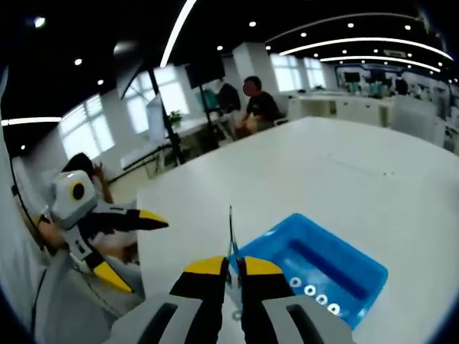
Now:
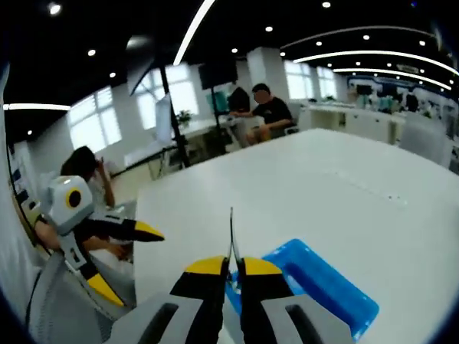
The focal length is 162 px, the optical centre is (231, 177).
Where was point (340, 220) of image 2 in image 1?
[337, 196]
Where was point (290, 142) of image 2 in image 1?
[282, 132]
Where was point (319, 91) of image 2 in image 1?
[308, 82]
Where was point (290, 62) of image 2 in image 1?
[276, 55]
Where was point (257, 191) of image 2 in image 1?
[254, 177]
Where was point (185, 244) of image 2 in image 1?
[187, 233]
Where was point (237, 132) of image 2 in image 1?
[229, 128]
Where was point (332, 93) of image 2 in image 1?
[320, 82]
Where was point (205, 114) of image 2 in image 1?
[196, 113]
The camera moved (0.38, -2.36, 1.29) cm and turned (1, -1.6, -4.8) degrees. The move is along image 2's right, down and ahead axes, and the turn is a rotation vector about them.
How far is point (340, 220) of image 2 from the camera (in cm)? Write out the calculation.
Match in image 1: (337, 196)
Lens distortion: too large to triangulate
Estimated depth ≈ 27.8 cm
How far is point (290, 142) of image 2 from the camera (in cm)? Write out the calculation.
Match in image 1: (282, 132)
Lens distortion: small
Without the rotation = (282, 132) rotated by (-1, 1.6, 4.8) degrees = (290, 139)
Shift in y = 139 − 142 = -3 px, too small to triangulate
Estimated depth ≈ 80.2 cm
